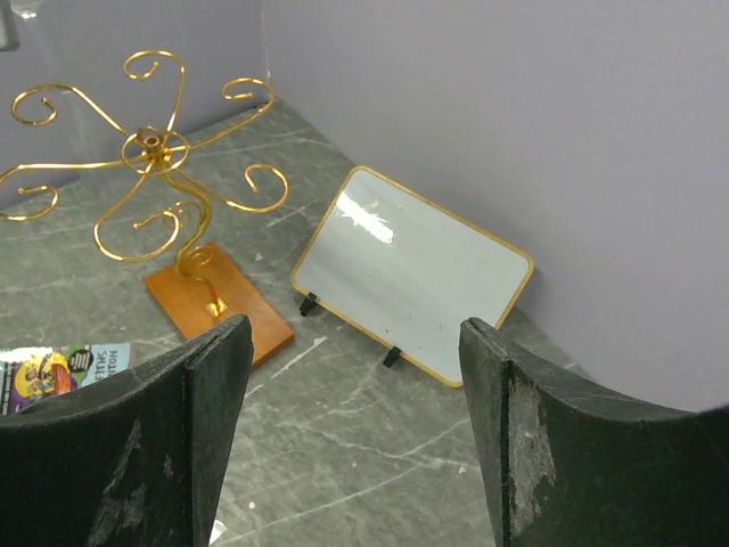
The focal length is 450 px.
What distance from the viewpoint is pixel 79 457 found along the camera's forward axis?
2.29 inches

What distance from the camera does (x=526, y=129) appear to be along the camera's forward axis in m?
0.55

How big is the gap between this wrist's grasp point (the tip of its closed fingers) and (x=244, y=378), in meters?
0.04

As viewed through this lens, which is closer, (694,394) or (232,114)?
(694,394)

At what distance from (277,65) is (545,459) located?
96.6cm

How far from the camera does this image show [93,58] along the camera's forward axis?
2.282 ft

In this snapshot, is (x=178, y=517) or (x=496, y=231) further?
(x=496, y=231)

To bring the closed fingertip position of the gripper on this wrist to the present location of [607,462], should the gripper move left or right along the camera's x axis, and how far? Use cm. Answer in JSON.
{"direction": "right", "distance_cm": 3.6}

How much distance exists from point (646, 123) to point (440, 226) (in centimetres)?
27.8

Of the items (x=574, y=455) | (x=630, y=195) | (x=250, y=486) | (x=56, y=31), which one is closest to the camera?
(x=574, y=455)

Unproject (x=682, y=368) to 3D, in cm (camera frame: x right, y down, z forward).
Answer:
(38.5, 12.2, 55.0)

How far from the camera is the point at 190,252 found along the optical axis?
69.2 centimetres

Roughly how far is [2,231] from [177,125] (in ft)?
1.14

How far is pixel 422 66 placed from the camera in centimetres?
62.2

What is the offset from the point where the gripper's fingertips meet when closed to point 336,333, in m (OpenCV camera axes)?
(-0.051, 0.077, 0.519)

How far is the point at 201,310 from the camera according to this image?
64.4cm

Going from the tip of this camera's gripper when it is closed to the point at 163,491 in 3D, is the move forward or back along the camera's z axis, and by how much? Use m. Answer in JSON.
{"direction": "back", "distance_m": 0.067}

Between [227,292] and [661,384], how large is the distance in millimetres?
615

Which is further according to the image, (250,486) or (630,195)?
(250,486)

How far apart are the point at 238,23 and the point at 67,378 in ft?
2.18

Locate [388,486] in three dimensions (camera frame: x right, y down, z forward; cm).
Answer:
(2.0, 27.1, 56.1)

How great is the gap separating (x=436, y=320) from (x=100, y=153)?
26.48 inches

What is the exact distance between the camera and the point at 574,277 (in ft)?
2.00

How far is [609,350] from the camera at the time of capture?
2.054 ft

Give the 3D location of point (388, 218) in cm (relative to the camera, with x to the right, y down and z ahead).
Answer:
(2.3, -7.6, 65.4)

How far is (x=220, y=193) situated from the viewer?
787 millimetres

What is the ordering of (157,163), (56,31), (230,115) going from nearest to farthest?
1. (157,163)
2. (56,31)
3. (230,115)
